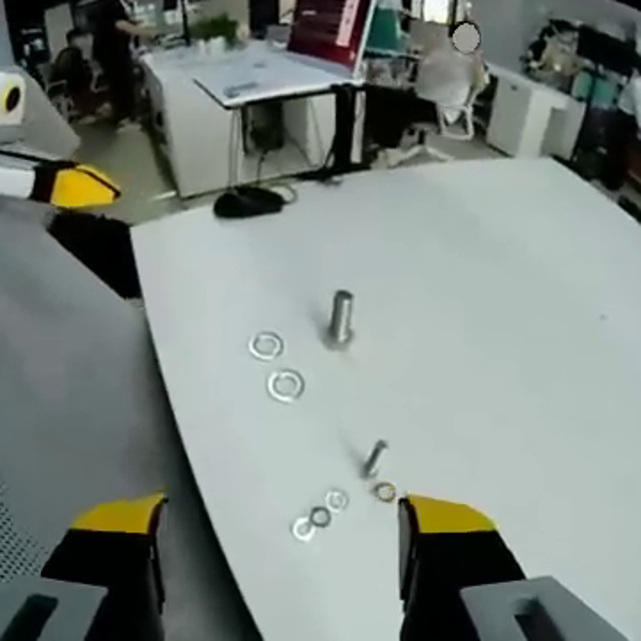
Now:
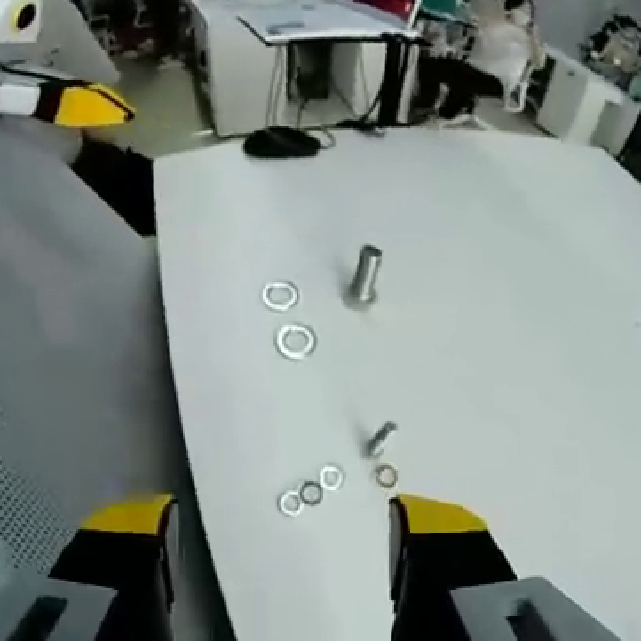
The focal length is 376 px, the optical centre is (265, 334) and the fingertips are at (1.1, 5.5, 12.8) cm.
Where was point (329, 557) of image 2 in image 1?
[344, 572]
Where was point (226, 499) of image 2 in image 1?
[247, 534]
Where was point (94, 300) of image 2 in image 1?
[97, 368]
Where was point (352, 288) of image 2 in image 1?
[330, 331]
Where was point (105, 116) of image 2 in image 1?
[96, 196]
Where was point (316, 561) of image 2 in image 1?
[334, 578]
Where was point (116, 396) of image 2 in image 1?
[118, 456]
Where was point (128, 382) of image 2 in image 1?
[130, 443]
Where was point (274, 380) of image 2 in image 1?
[270, 422]
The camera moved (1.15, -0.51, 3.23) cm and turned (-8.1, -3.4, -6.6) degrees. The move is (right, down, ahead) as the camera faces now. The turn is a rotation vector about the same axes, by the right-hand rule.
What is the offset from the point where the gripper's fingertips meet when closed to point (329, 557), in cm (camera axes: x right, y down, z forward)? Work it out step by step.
In image 1: (344, 572)
Lens distortion: too large to triangulate
Depth by eye ≈ 23.4 cm
Right of the camera ≈ 4.5 cm
Down from the camera ≈ 16.1 cm
From the fingertips = (right, down, depth) - fingertips = (4.5, 16.1, 23.4) - (1.1, 5.5, 12.8) = (3.4, 10.6, 10.6) cm
Between the fingers? no
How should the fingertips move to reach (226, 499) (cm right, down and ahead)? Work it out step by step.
In image 1: (247, 534)
Lens distortion: too large to triangulate
Depth by eye ≈ 26.0 cm
Right of the camera ≈ -2.9 cm
Down from the camera ≈ 12.3 cm
From the fingertips = (right, down, depth) - fingertips = (-2.9, 12.3, 26.0) - (1.1, 5.5, 12.8) = (-4.0, 6.8, 13.2) cm
Between the fingers? no
